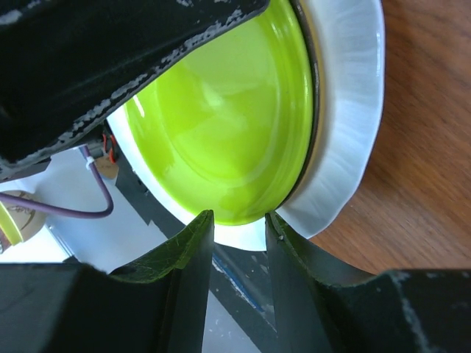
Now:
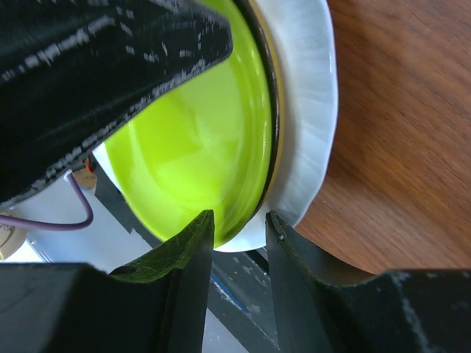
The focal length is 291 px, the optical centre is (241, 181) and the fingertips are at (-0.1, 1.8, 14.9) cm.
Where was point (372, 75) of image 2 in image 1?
[414, 79]
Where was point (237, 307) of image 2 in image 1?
[251, 305]
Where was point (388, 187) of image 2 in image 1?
[421, 195]
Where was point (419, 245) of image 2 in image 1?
[450, 257]
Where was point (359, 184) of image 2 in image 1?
[390, 191]
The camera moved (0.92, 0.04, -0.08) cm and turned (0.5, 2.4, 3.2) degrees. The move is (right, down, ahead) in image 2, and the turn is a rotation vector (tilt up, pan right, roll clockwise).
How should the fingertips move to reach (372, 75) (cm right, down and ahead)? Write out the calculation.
Same point in image 1: (414, 79)
Lens distortion: small
Without the rotation = (414, 79) rotated by (-0.5, -2.4, -3.2) degrees = (392, 75)
Parallax in x = 392 − 372 = 20 px
Pixels from centre = 392 − 241 = 151 px
Depth = (focal length × move right − pixels from centre × move ahead) ÷ parallax = (291 × 0.92 − 151 × (-0.08)) ÷ 20 = (267.72 − (-12.08)) ÷ 20 = 279.8 ÷ 20 = 14.0 cm
Right of the camera = (x − centre x) × depth ÷ focal length = (372 − 241) × 14.0 ÷ 291 = 6.3 cm
Down from the camera = (y − centre y) × depth ÷ focal length = (75 − 181) × 14.0 ÷ 291 = -5.1 cm
Offset = (right, down, depth) − fingertips = (6.3, -5.1, 14.0) − (-0.1, 1.8, 14.9) = (6.4, -6.9, -0.9) cm
Would the fingertips close on that exact spot? no
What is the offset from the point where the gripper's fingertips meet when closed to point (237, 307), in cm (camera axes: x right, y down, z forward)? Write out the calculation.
Same point in image 1: (251, 305)
Lens distortion: small
Without the rotation = (251, 305) rotated by (-0.5, -2.4, -3.2) degrees = (246, 307)
Parallax in x = 246 − 237 = 9 px, too small to triangulate
Depth ≈ 27.9 cm
Right of the camera = (x − centre x) × depth ÷ focal length = (237 − 241) × 27.9 ÷ 291 = -0.4 cm
Down from the camera = (y − centre y) × depth ÷ focal length = (307 − 181) × 27.9 ÷ 291 = 12.1 cm
Offset = (right, down, depth) − fingertips = (-0.4, 12.1, 27.9) − (-0.1, 1.8, 14.9) = (-0.3, 10.3, 13.0) cm
Would the fingertips close on that exact spot? no
